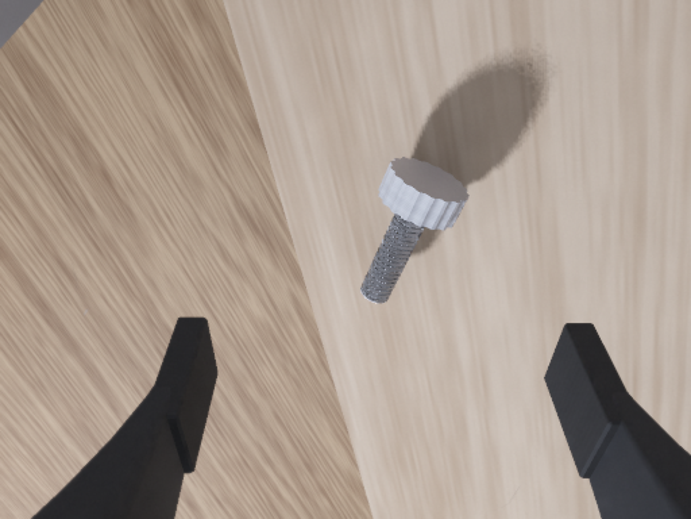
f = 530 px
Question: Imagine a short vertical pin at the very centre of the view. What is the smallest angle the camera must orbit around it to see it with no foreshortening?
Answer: 58°

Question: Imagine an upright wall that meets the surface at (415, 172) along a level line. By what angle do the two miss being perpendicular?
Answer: 90°

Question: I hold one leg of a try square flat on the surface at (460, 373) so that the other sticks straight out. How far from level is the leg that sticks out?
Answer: 90°

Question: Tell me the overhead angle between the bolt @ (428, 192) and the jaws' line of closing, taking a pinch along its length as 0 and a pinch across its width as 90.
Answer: 71°

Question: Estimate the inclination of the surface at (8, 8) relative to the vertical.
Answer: 0°

